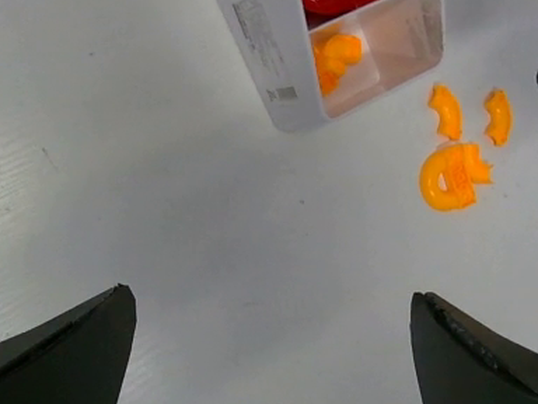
Input: Relative to the gripper, how far over to the left or right is the smooth white plastic tray @ (252, 21), in centimeters?
Output: left 2.0 centimeters
Input: How far does the TCP still need to travel forward to reach the level of the smooth white plastic tray @ (252, 21)?
(A) 31.7 centimeters
(B) 21.7 centimeters
Output: B
